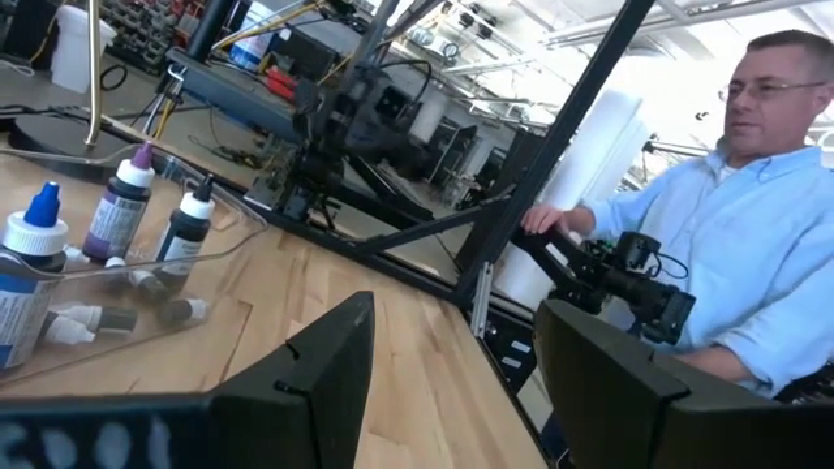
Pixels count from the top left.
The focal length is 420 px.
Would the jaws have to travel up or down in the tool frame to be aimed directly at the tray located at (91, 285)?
Down.
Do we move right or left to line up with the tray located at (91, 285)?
Left.
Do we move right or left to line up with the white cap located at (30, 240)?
Left.
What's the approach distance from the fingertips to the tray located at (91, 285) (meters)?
Approx. 0.163 m.
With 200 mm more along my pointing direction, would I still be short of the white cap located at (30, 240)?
No.
